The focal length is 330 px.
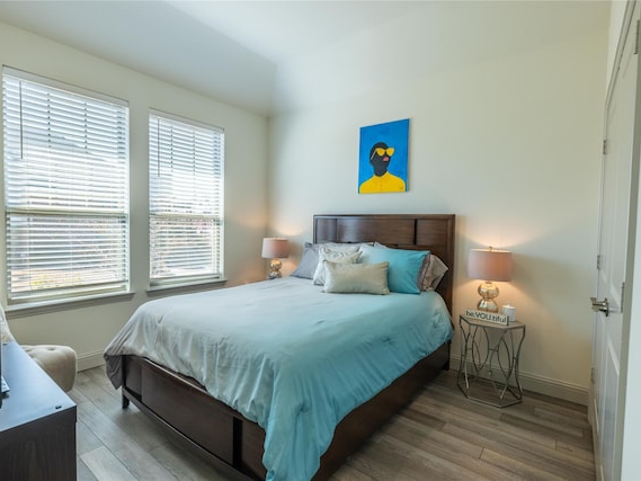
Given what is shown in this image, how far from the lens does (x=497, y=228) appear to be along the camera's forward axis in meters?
2.85

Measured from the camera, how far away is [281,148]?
173 inches

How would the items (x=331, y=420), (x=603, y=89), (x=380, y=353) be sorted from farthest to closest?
(x=603, y=89), (x=380, y=353), (x=331, y=420)

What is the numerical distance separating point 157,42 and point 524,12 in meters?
3.02

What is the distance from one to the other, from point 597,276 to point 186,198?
377cm

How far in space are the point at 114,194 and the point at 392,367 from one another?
2.85m

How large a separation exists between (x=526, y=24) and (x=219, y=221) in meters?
3.49

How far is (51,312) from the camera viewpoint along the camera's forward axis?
2.68 m

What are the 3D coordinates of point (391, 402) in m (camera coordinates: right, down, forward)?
(0.45, 1.03, 2.11)

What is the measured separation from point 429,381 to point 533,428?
0.79m

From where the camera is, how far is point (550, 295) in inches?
104

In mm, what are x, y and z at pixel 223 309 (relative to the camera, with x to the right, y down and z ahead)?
(-608, 430, 2061)

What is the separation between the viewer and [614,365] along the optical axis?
128 cm

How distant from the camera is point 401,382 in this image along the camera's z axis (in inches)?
86.4

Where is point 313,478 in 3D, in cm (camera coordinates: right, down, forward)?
(-3, 109, 151)

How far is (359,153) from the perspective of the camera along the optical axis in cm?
363

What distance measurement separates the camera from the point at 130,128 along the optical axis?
10.2ft

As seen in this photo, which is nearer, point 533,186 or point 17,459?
point 17,459

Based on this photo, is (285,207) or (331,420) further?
(285,207)

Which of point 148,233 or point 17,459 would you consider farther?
point 148,233

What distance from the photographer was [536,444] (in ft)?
6.57

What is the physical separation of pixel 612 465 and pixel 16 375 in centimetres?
211

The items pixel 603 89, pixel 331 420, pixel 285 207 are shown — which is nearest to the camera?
pixel 331 420
